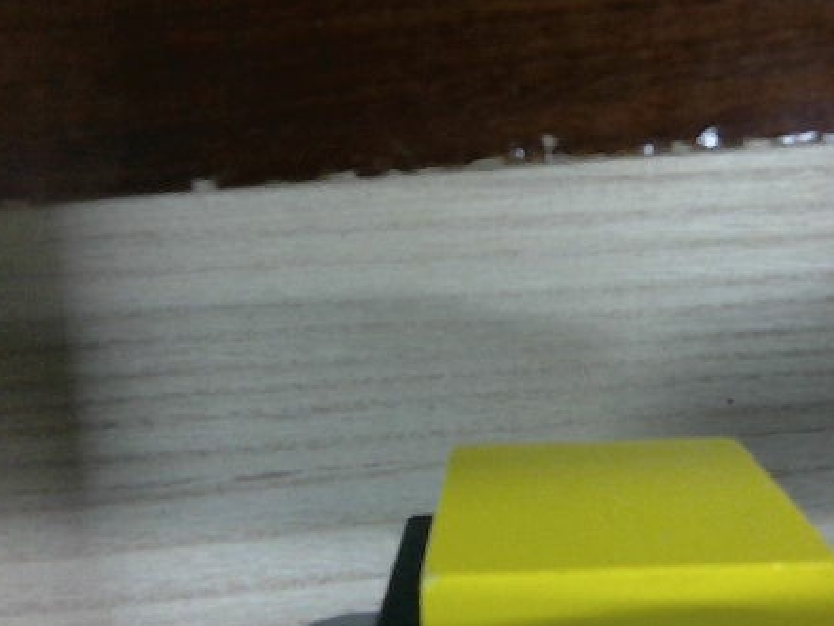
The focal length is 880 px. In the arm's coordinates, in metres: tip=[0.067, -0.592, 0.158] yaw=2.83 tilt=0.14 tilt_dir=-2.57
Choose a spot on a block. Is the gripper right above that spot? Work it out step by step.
Block: at (628, 564)
Going straight down, the gripper lands at: (564, 488)
Offset right in the picture: about -0.005 m, ignoring height (the point only appears right of the landing spot because of the viewpoint)
Offset up in the picture: about 0.018 m, ignoring height (the point only appears below the landing spot because of the viewpoint)
Picture right, in the arm's axes = (cos(yaw), sin(yaw)) = (cos(2.83), sin(2.83)) = (-0.952, 0.307)
Picture up, in the arm's axes = (-sin(yaw), cos(yaw)) = (-0.307, -0.952)
Move = offset right * picture right + offset up * picture up = -0.005 * (-0.952, 0.307) + 0.018 * (-0.307, -0.952) = (-0.001, -0.019) m
Target = tip + move = (0.067, -0.592) + (-0.001, -0.019) = (0.066, -0.611) m
Length of the move = sqrt((-0.001)^2 + (-0.019)^2) = 0.019 m
Lined up (within 0.02 m)? 0.019 < 0.02, so yes
